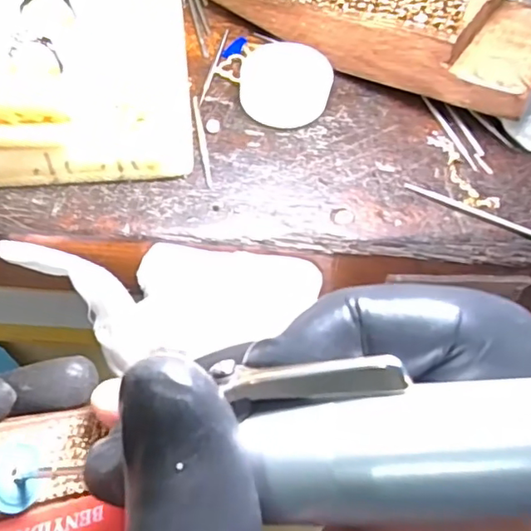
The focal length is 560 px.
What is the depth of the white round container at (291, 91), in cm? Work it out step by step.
Edges: (238, 83), (333, 83)
Real size ~ 3.5 cm
Size in the image = 333 - 238 = 95 px
Depth = focal length * real size / size in the image = 560 * 3.5 / 95 = 20.6 cm
